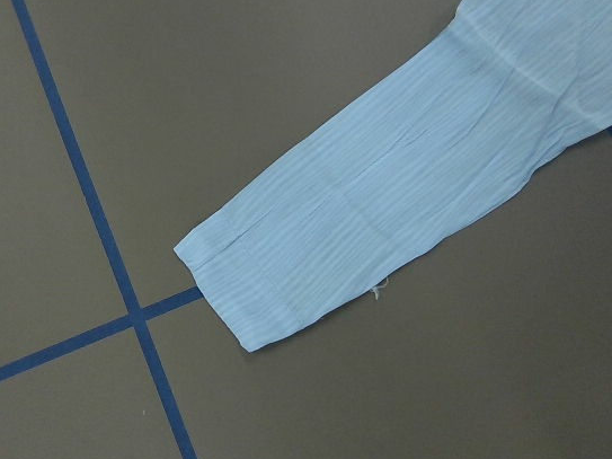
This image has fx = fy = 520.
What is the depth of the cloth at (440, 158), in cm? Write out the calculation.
True span ≈ 13.1 cm
Endpoints: (375, 87), (488, 211)
Span in pixels = sqrt((488 - 375)^2 + (211 - 87)^2) = 168 px
Distance from the camera = focal length * true span / span in pixels = 520 * 13.1 / 168 = 40.5 cm
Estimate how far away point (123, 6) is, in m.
0.43
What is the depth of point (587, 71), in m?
0.41
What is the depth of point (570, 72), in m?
0.41
